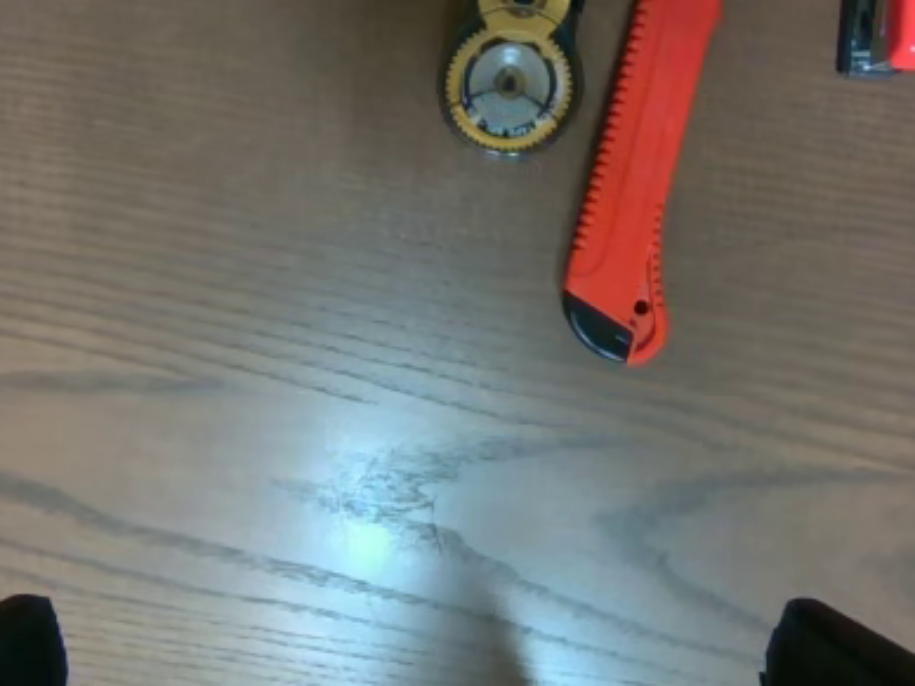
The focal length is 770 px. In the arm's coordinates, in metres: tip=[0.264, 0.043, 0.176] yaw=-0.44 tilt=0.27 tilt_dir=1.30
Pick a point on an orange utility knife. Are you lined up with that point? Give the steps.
Orange utility knife: at (614, 284)
Going straight down, the gripper lands at: (426, 365)
Gap right in the image ≈ 0.062 m
Gap up in the image ≈ 0.032 m
Image right, in the arm's axes = (cos(yaw), sin(yaw)) = (cos(-0.44), sin(-0.44)) = (0.905, -0.426)
Image up, in the arm's axes = (-sin(yaw), cos(yaw)) = (0.426, 0.905)
Move = gap right × image right + gap up × image up = 0.062 × (0.905, -0.426) + 0.032 × (0.426, 0.905) = (0.070, 0.003) m
New position = tip + move = (0.264, 0.043) + (0.070, 0.003) = (0.334, 0.046) m
Length of the move = √(0.070² + 0.003²) = 0.070 m
Lined up (within 0.02 m)? 0.070 ≥ 0.02, so no
